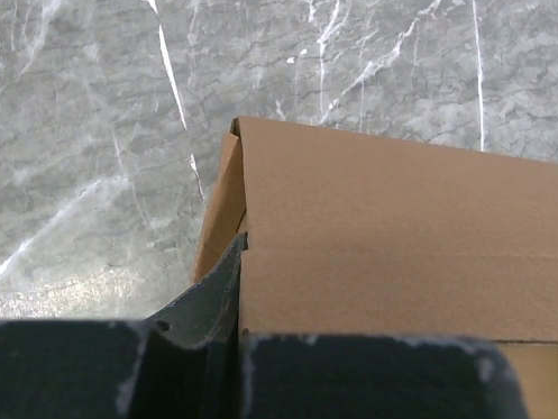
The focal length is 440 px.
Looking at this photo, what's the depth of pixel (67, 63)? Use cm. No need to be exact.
22 cm
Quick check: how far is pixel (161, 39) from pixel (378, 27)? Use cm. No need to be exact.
13 cm
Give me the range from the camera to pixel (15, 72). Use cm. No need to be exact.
22 cm
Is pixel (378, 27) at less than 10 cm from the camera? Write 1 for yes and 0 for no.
0
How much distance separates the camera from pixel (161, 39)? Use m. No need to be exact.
0.24 m
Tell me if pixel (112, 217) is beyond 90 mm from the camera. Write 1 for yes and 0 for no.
1
